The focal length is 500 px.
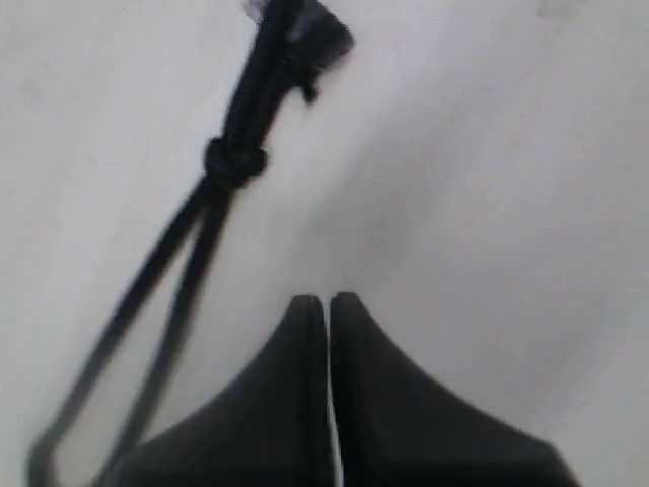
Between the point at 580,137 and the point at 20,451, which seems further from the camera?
the point at 20,451

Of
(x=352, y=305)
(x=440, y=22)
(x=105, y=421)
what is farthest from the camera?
(x=105, y=421)

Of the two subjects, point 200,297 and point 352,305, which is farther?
point 200,297

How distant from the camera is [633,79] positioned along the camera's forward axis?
6.56 inches

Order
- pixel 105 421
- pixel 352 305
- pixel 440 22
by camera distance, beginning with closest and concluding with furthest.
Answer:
pixel 352 305
pixel 440 22
pixel 105 421

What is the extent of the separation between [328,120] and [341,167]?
0.017 m

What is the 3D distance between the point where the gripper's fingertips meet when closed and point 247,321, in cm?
7.8

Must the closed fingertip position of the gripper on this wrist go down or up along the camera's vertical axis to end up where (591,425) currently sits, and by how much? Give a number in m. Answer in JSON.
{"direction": "down", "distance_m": 0.045}

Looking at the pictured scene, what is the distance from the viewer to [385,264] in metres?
0.184

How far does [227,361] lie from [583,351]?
5.24 inches

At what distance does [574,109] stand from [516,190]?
0.106ft

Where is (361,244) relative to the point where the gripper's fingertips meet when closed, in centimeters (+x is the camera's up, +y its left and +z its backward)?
(2.3, -1.3, -6.4)

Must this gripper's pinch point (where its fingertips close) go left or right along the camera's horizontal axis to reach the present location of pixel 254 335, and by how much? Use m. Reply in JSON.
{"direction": "left", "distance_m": 0.028}

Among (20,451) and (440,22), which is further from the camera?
(20,451)

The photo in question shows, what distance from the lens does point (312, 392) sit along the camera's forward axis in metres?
0.076

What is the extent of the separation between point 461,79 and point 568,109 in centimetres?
3.7

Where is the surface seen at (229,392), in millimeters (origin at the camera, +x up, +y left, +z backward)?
(-25, 14, -75)

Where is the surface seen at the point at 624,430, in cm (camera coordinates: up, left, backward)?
(-7.9, -11.3, -18.9)

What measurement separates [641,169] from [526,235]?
0.141 ft

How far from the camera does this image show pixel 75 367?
202 mm

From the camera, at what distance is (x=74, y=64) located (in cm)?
17.7

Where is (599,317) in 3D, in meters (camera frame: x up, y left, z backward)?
(-0.035, -0.100, -0.181)

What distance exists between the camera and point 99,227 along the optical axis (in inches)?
7.43

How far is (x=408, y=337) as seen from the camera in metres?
0.188

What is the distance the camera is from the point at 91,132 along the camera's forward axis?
181 millimetres

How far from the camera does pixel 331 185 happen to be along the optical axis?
18.0 cm

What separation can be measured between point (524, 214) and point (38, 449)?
215 millimetres
